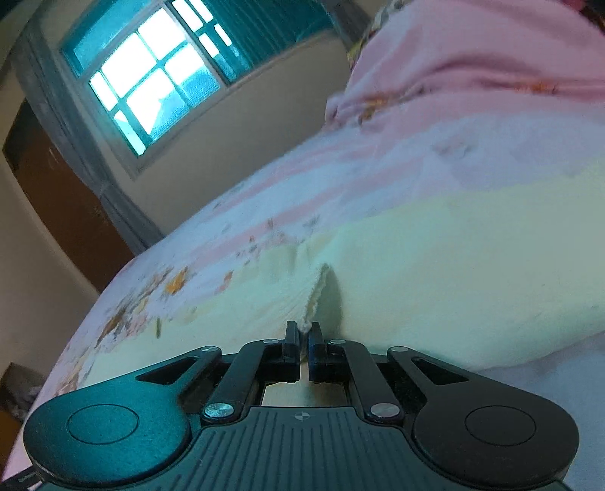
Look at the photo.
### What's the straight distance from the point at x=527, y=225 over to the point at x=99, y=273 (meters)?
2.737 meters

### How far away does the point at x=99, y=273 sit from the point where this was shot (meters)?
2.042 meters

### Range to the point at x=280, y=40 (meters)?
1.304 meters

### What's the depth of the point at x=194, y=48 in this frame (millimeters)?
1270 millimeters

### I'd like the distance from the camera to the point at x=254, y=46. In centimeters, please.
132.4 centimeters

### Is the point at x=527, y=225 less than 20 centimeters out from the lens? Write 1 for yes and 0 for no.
1

